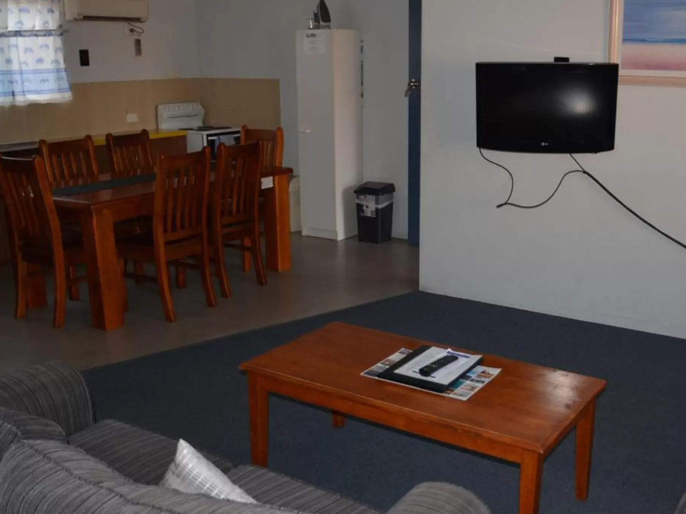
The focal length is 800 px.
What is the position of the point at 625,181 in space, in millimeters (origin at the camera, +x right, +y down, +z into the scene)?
(1559, -420, 4306)

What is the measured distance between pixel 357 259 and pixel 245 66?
2.41 m

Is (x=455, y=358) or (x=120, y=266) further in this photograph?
(x=120, y=266)

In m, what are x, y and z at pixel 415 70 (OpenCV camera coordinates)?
(0.56, -1.44, 6.20)

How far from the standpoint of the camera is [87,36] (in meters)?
6.88

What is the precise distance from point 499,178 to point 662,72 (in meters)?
1.12

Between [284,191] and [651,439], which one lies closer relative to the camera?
[651,439]

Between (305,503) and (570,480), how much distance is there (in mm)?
1272

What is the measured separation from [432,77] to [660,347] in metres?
2.09

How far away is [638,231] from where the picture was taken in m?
4.32

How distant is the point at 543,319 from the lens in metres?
4.64

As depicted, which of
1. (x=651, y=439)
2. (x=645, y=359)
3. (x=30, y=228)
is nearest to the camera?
(x=651, y=439)

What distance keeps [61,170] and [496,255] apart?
9.43ft

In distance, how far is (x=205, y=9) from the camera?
760 cm

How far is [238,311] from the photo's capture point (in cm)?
493

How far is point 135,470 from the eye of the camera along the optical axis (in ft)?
7.19

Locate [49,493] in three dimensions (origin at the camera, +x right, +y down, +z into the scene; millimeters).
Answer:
(-507, 413, 1452)

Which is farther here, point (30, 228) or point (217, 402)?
point (30, 228)

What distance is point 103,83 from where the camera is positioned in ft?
23.2

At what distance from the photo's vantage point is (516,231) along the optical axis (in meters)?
4.76

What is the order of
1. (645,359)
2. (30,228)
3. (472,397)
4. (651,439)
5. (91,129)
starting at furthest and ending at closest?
(91,129)
(30,228)
(645,359)
(651,439)
(472,397)

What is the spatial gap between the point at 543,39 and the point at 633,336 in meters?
1.74

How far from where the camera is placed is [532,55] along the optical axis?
4.47m
